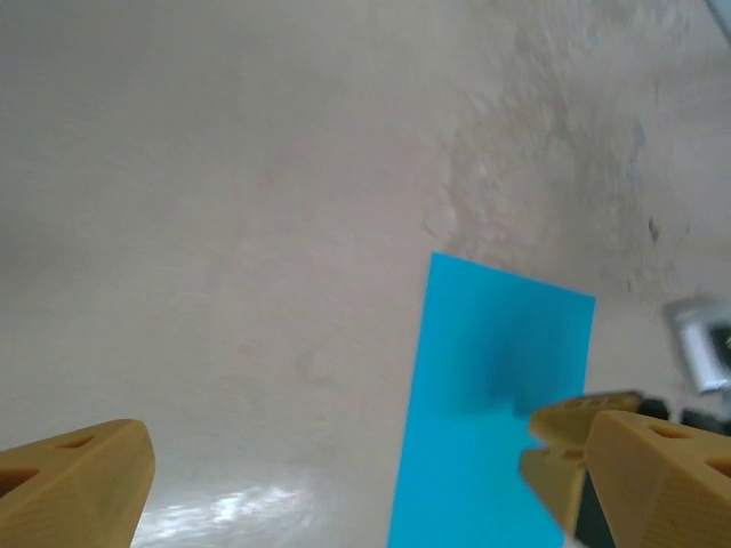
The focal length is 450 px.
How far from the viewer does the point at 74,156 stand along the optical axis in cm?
13.2

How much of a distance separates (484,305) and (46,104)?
0.224 meters

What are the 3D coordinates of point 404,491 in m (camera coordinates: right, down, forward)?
(0.023, 0.115, 0.230)

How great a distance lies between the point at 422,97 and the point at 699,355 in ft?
0.593

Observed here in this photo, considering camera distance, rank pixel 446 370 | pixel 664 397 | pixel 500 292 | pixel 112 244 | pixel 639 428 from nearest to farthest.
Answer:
pixel 639 428 < pixel 112 244 < pixel 446 370 < pixel 500 292 < pixel 664 397

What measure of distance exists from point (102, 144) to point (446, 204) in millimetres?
161

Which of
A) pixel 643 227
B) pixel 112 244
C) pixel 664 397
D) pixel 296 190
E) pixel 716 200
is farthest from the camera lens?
pixel 716 200

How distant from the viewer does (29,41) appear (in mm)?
124

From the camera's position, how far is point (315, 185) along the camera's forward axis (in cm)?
18.6

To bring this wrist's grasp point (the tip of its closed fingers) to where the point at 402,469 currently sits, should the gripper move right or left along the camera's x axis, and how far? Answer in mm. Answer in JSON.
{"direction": "right", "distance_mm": 21}

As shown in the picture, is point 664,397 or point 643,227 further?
point 664,397

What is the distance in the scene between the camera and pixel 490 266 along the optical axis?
0.266 m

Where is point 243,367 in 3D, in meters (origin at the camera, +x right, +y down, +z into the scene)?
(-0.045, 0.037, 0.170)

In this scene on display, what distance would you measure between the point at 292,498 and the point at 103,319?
10.8 centimetres

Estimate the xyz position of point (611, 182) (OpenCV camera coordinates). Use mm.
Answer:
(207, -73, 364)

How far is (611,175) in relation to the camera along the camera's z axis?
36.3 cm

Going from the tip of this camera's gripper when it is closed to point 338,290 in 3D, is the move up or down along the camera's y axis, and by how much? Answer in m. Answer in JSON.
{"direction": "up", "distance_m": 0.026}

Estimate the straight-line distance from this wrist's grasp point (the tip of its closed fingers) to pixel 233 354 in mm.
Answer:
88

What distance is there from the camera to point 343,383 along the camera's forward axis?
20.1cm

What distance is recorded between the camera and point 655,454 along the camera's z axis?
0.073m

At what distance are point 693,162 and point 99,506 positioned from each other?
0.612 m

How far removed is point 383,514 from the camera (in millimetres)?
221

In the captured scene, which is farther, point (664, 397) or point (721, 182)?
point (721, 182)

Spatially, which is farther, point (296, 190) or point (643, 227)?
point (643, 227)

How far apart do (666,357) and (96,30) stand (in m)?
0.557

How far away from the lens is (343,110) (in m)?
0.192

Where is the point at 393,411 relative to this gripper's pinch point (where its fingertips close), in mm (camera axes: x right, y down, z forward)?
(15, 36, 128)
